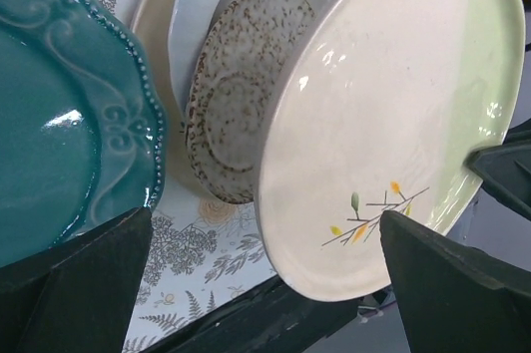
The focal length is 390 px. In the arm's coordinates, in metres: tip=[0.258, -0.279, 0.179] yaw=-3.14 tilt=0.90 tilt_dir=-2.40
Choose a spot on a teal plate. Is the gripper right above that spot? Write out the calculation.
Teal plate: pixel (62, 118)
Where the gripper would land: (145, 161)
Gap right in the image ≈ -0.036 m
Gap up in the image ≈ 0.027 m
Image right, in the arm's axes = (cos(yaw), sin(yaw)) = (cos(-3.14), sin(-3.14)) = (-1.000, -0.002)
Image up, in the arm's axes = (-sin(yaw), cos(yaw)) = (0.002, -1.000)
Move = gap right · image right + gap up · image up = -0.036 · (-1.000, -0.002) + 0.027 · (0.002, -1.000) = (0.036, -0.027) m
Target = tip + move = (0.258, -0.279) + (0.036, -0.027) = (0.294, -0.306) m
Distance to move = √(0.036² + (-0.027)²) = 0.045 m
Lined up (within 0.02 m)? 0.045 ≥ 0.02, so no
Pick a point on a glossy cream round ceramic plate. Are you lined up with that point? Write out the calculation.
Glossy cream round ceramic plate: pixel (401, 80)
Where the gripper would land: (145, 161)
Gap right in the image ≈ 0.099 m
Gap up in the image ≈ 0.045 m
Image right, in the arm's axes = (cos(yaw), sin(yaw)) = (cos(-3.14), sin(-3.14)) = (-1.000, -0.002)
Image up, in the arm's axes = (-sin(yaw), cos(yaw)) = (0.002, -1.000)
Move = gap right · image right + gap up · image up = 0.099 · (-1.000, -0.002) + 0.045 · (0.002, -1.000) = (-0.099, -0.045) m
Target = tip + move = (0.258, -0.279) + (-0.099, -0.045) = (0.159, -0.324) m
Distance to move = √((-0.099)² + (-0.045)²) = 0.109 m
Lined up (within 0.02 m)? 0.109 ≥ 0.02, so no
